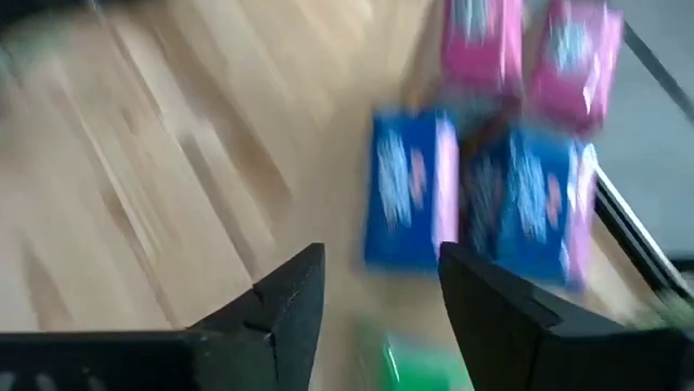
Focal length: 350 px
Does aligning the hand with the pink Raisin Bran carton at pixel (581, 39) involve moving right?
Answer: Yes
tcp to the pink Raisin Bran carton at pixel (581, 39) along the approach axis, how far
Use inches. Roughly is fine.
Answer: Approx. 4 inches
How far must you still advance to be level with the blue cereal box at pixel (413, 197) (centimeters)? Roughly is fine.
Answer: Approx. 5 centimeters
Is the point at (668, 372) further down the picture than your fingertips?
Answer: Yes
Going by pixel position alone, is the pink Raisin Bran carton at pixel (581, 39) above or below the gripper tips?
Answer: Above
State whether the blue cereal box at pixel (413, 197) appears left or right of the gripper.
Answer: Right
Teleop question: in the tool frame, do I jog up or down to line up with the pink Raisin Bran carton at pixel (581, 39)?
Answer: Up
